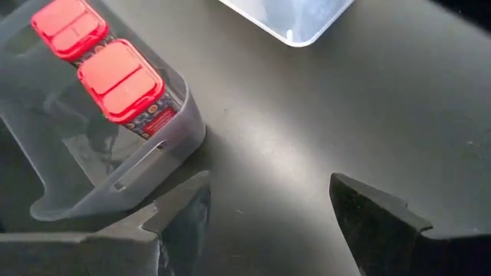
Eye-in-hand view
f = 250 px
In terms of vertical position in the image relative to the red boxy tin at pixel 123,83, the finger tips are further down.
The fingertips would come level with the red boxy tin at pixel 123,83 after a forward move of 3.5 inches.
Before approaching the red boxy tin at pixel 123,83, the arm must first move 4.0 inches left and 1.2 inches up.
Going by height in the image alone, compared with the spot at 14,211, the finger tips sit higher.
